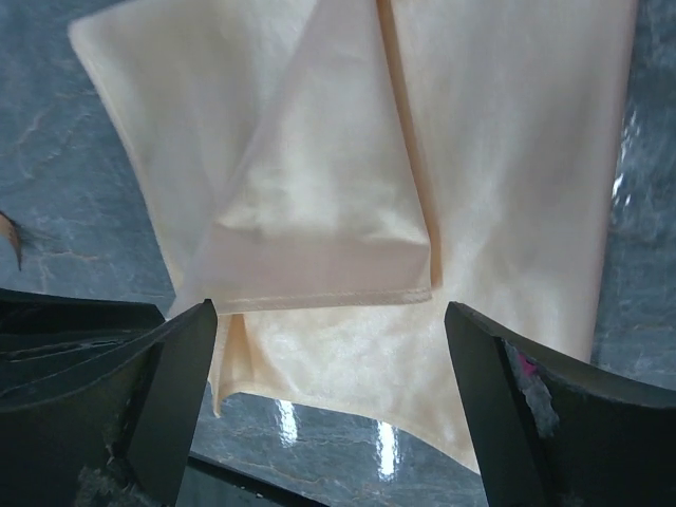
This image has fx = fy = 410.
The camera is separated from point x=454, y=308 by 14.1 cm.
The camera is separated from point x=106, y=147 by 25.4 cm.
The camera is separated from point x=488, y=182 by 17.1 cm.
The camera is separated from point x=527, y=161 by 16.2 cm.
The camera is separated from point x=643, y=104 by 14.0 cm.
